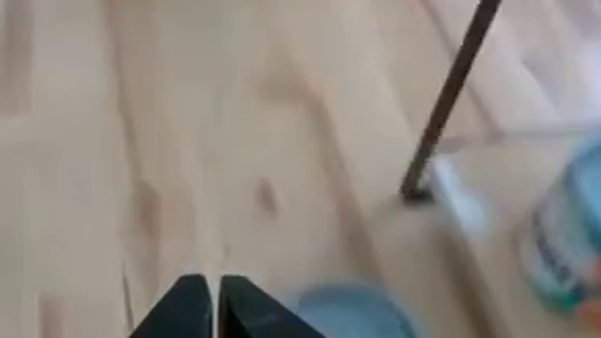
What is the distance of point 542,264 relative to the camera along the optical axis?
0.971ft

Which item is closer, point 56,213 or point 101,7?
point 56,213

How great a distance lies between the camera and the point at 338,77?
43.2cm

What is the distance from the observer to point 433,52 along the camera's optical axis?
0.454 meters

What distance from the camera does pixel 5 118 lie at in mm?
384

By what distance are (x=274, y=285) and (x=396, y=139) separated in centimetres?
12.0

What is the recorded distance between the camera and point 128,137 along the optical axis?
1.272 feet

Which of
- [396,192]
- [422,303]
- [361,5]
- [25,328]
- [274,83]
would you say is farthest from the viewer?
[361,5]

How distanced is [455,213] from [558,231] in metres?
0.054

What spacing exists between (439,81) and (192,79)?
0.493 feet

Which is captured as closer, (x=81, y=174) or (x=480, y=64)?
(x=81, y=174)

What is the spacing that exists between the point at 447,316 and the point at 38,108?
0.844 feet

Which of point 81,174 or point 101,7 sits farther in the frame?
point 101,7

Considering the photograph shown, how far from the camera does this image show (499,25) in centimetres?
47.4

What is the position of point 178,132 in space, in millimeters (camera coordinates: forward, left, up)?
(393, 72, 21)

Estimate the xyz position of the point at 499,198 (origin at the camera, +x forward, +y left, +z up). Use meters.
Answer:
(0.334, -0.089, -0.014)

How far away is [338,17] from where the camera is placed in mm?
465

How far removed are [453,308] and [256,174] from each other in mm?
123

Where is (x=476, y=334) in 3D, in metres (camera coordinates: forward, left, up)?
(0.341, -0.082, -0.079)

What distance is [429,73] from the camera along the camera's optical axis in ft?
1.451

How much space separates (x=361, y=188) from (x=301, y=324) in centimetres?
29.8

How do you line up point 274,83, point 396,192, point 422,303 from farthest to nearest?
point 274,83
point 396,192
point 422,303

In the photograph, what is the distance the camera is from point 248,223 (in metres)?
0.362
